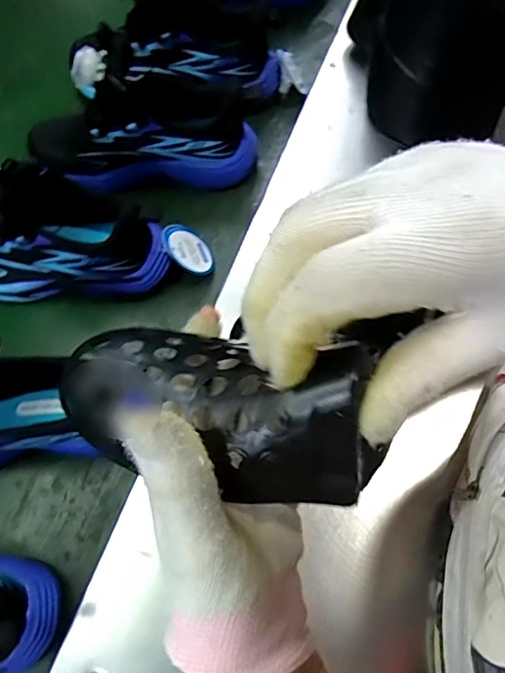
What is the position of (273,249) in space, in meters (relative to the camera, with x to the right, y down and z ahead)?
(0.007, -0.028, 0.166)

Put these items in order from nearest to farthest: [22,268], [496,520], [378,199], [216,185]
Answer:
1. [378,199]
2. [496,520]
3. [22,268]
4. [216,185]

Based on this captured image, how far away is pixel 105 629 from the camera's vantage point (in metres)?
0.372

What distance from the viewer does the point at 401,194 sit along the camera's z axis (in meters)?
0.154

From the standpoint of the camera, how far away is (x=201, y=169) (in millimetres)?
477

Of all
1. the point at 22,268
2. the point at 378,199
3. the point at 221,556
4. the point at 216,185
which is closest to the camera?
the point at 378,199

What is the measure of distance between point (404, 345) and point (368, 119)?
40.3cm

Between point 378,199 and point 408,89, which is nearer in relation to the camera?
point 378,199

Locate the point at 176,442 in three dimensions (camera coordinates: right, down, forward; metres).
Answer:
(-0.024, 0.034, 0.167)

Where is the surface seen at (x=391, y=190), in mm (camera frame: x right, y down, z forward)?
(42, -44, 156)

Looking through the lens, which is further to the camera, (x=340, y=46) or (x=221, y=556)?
(x=340, y=46)

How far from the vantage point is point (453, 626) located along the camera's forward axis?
1.033ft

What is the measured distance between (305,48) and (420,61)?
183mm

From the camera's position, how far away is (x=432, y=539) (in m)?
0.374

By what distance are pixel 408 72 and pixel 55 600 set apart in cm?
49.7

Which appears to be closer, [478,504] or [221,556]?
[221,556]

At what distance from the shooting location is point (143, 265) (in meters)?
0.432

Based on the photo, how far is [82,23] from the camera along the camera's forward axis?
106.8 centimetres

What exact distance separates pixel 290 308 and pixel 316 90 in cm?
43.3

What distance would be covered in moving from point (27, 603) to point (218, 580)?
230mm

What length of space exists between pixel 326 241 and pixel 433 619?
299mm

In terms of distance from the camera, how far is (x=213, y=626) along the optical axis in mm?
186

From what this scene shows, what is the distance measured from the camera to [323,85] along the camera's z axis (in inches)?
20.38
